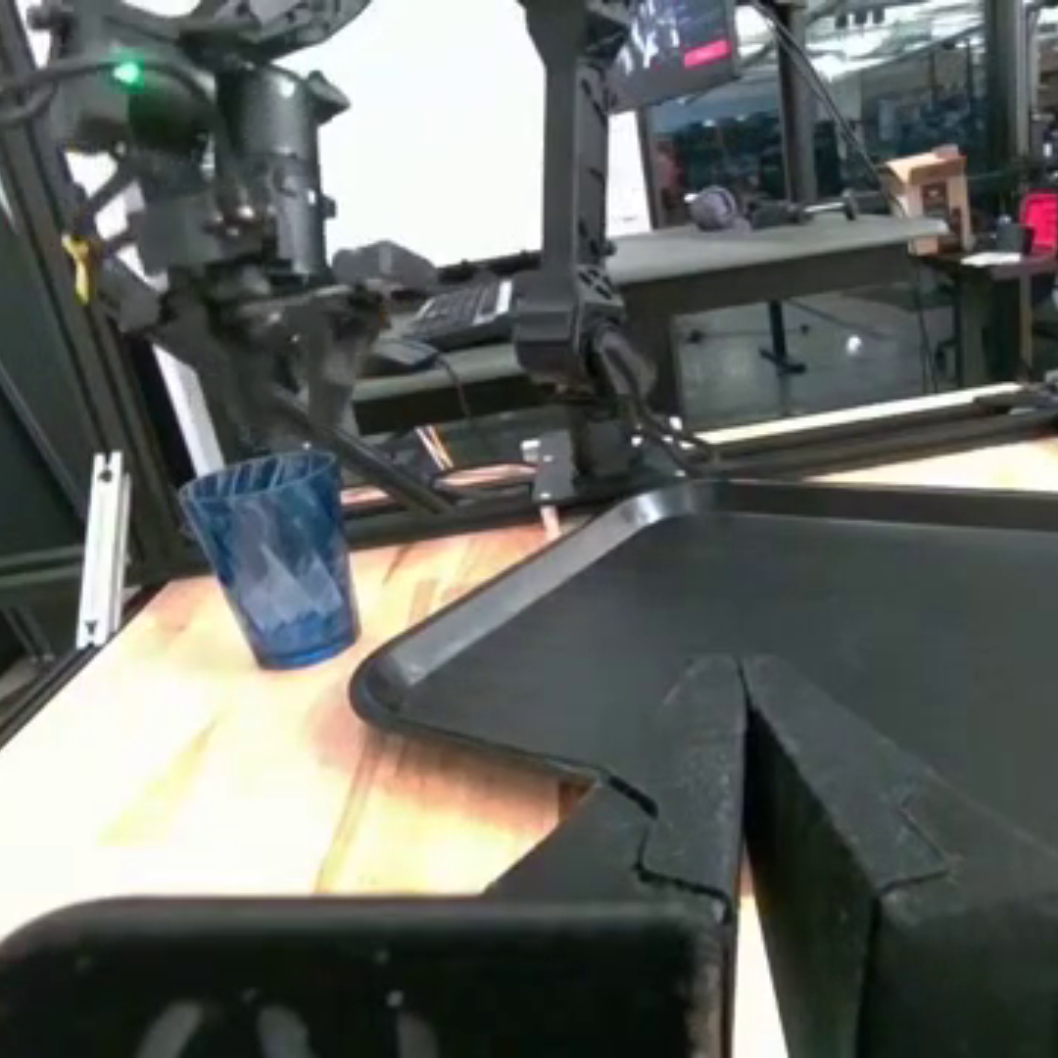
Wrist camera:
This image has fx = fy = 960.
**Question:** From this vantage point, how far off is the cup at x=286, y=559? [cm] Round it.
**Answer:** Estimated at 55 centimeters.

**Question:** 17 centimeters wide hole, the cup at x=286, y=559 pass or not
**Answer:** yep

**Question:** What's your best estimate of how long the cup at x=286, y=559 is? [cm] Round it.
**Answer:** Approximately 13 centimeters.

